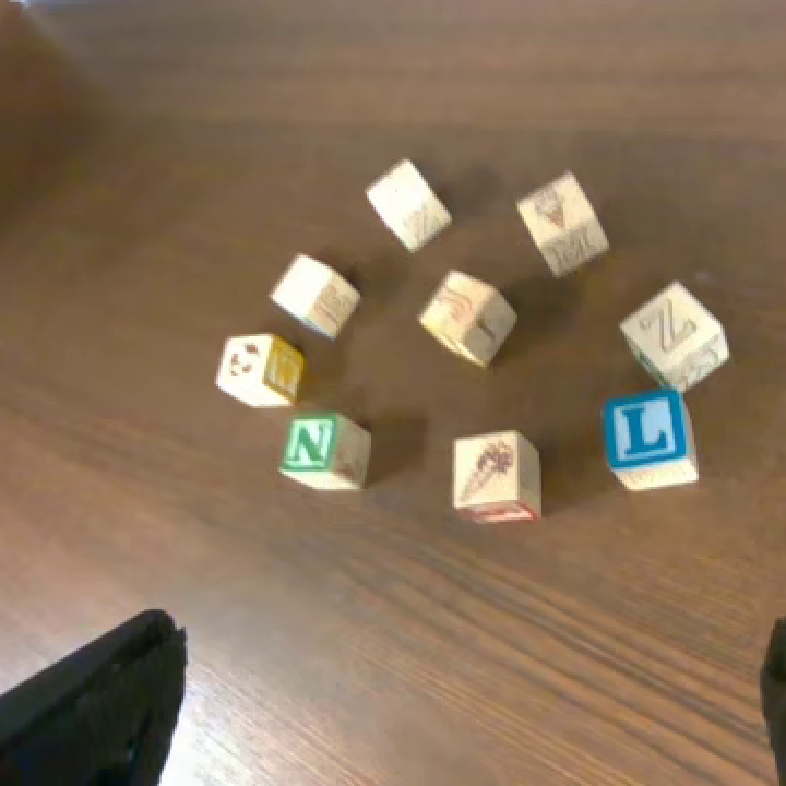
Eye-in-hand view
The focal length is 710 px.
Looking at the picture, what's the actual width of the blue-faced block?
(A) 2.6 inches (B) 1.3 inches (C) 0.6 inches
-> (B) 1.3 inches
Estimate the camera's range to the blue-faced block.
(A) 51.1 inches (B) 10.9 inches (C) 110.6 inches (D) 23.6 inches
-> (B) 10.9 inches
